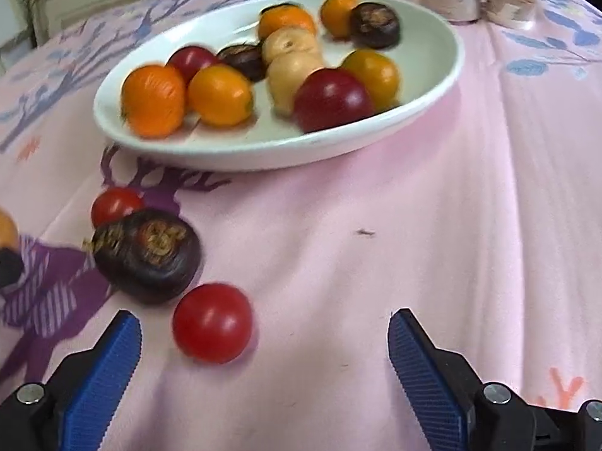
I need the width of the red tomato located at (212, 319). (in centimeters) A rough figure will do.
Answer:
Approximately 3 cm
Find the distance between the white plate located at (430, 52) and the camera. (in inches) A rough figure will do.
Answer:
Approximately 9 in
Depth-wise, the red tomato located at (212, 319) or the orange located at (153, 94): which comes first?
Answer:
The red tomato
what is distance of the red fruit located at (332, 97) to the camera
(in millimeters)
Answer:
Approximately 175 mm
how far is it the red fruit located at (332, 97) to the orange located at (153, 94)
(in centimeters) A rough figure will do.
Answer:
Approximately 10 cm
